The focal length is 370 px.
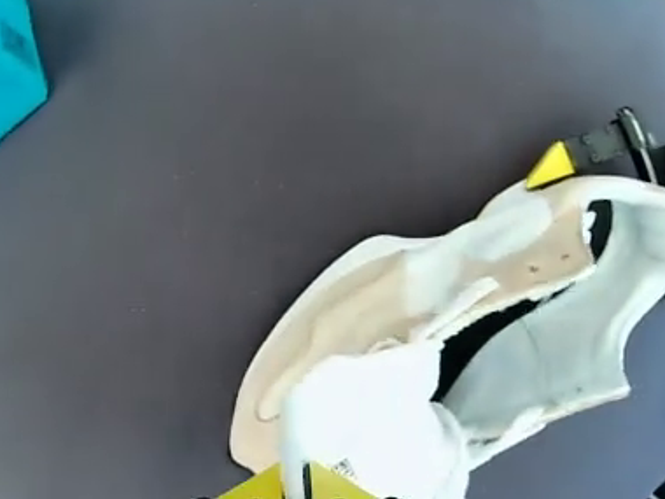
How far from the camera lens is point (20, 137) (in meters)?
0.189

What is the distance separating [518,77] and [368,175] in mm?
156

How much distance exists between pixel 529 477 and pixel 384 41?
0.352 meters

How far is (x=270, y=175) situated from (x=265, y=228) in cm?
3.1

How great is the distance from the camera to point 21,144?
189mm

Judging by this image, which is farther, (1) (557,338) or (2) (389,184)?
(2) (389,184)

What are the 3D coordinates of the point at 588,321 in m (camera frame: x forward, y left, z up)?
(0.172, -0.148, -0.032)

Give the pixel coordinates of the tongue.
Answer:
[366,428]

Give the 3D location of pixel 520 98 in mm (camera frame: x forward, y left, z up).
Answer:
(239, -142, 120)

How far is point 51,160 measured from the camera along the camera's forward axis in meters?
0.193

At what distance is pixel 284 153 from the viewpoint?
0.214 m

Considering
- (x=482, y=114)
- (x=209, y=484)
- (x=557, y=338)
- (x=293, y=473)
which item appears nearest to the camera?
(x=293, y=473)

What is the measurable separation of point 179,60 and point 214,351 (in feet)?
0.624

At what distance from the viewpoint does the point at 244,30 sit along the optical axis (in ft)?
0.700

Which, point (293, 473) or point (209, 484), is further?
point (209, 484)

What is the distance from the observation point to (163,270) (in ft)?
0.664

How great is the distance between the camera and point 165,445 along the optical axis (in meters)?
0.198

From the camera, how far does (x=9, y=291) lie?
0.185 meters
